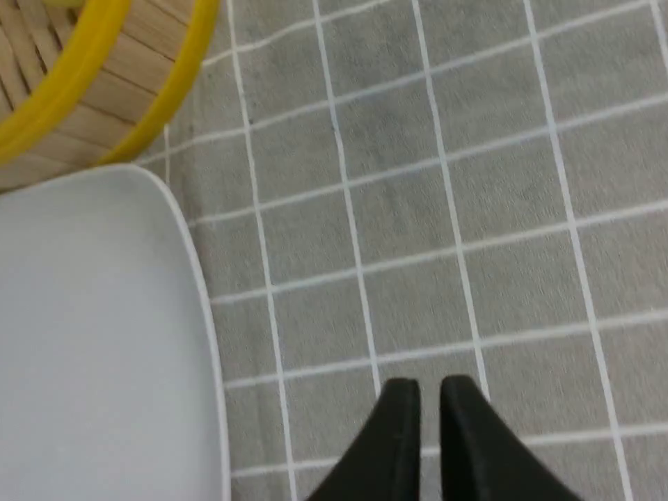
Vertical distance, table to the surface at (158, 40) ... 0.03 m.
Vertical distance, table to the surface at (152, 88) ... 0.02 m.
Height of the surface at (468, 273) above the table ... 0.00 m.
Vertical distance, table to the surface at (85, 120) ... 0.04 m.
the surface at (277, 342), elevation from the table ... 0.00 m.
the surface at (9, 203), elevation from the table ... 0.02 m.
